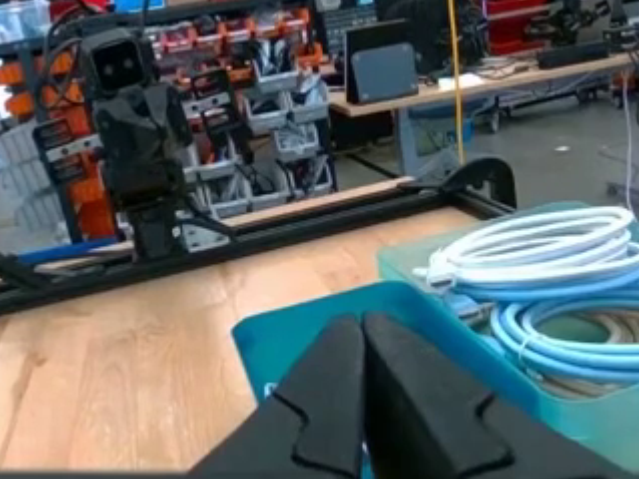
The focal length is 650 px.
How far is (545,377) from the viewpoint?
14.73 inches

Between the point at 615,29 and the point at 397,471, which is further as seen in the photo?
the point at 615,29

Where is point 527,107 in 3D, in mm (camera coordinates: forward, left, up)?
(5075, -1600, 1021)

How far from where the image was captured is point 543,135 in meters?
4.302

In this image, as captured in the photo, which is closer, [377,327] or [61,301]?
[377,327]

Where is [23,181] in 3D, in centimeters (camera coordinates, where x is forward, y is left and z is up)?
(284.2, 132.5, 25.9)

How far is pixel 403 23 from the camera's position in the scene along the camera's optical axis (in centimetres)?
231.4

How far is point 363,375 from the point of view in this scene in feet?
0.271

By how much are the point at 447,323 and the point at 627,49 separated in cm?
249.2

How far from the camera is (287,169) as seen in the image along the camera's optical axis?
244.4 cm

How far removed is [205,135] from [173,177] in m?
1.729

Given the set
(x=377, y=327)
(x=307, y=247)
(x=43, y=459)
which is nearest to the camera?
(x=377, y=327)

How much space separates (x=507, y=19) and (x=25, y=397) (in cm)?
287.9

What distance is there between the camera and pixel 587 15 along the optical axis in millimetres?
2453

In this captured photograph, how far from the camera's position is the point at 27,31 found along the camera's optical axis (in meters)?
2.661

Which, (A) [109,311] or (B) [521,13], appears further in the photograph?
(B) [521,13]

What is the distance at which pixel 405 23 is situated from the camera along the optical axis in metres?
2.322

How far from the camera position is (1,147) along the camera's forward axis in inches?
110.09

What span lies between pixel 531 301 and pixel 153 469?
0.263 m

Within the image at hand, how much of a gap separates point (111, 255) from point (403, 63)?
1757 mm

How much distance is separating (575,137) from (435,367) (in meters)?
4.421

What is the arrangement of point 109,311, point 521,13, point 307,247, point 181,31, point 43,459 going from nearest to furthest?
point 43,459, point 109,311, point 307,247, point 181,31, point 521,13

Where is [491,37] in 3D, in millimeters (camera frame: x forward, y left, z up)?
(3009, -788, 930)
